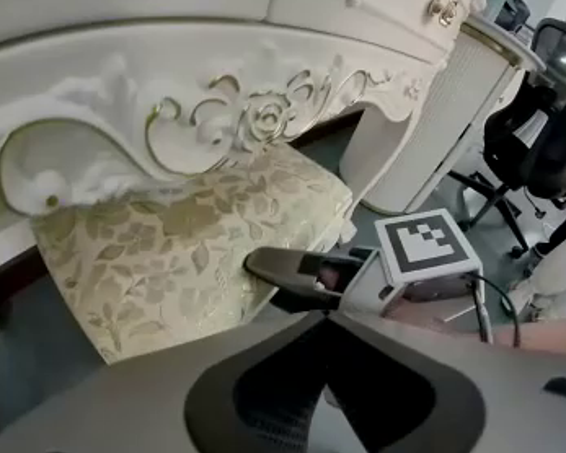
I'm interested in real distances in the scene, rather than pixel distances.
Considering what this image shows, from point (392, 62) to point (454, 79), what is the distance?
538 mm

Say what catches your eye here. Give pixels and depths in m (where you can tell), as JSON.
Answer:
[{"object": "office chair", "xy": [553, 124], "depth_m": 0.561}, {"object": "cushion", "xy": [181, 256]}]

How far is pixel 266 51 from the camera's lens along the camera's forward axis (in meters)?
0.11

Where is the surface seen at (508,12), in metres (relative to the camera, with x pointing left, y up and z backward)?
(-0.703, 0.687, -0.410)

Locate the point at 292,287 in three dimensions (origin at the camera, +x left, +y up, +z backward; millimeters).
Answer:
(-7, -51, -204)

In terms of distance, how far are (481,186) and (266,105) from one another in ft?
4.77

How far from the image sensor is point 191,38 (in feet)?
0.26

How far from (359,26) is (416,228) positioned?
0.16m

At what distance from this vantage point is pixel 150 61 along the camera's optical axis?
0.245 ft

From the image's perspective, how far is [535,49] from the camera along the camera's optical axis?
525 mm

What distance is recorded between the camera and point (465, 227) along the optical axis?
0.98 meters

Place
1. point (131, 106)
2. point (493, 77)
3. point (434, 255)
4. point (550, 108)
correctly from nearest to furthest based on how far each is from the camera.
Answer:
point (131, 106) < point (434, 255) < point (493, 77) < point (550, 108)

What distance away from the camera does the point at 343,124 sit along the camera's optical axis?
1230 mm

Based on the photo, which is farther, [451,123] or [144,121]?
[451,123]

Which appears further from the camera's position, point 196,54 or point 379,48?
point 379,48

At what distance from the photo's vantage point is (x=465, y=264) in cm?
14.1

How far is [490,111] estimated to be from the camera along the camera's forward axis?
22.57 inches

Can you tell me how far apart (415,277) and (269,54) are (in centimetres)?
16.3
